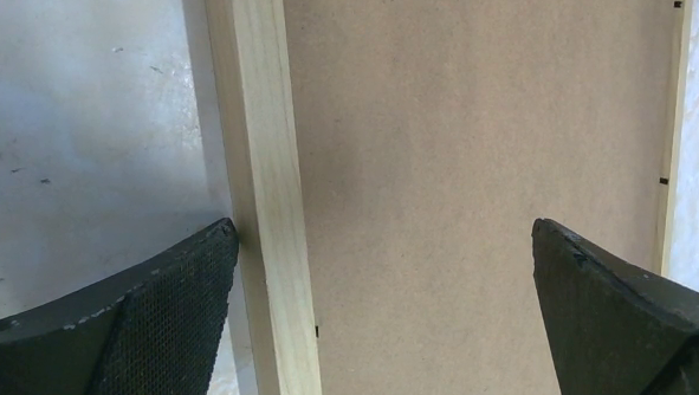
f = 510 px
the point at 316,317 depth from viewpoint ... 17.5 centimeters
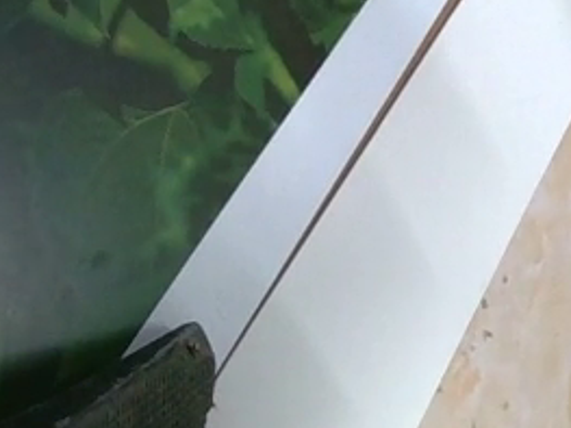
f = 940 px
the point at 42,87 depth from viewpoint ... 14.5 centimeters
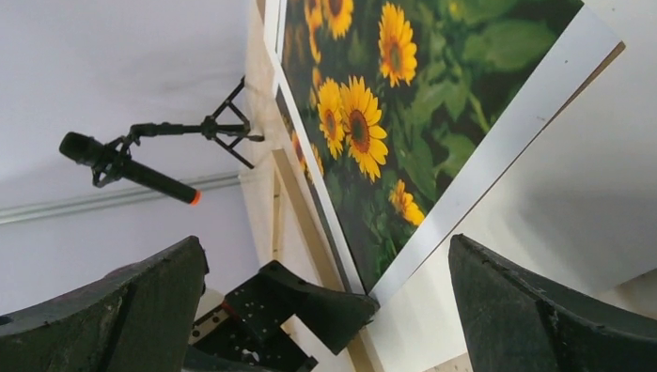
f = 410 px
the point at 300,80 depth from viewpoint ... 39.2 centimeters
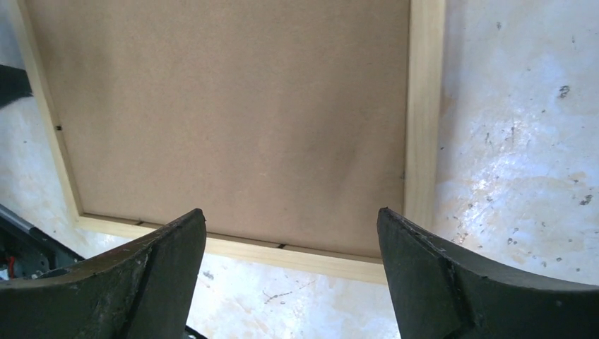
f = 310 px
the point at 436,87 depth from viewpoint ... 16.5 centimeters
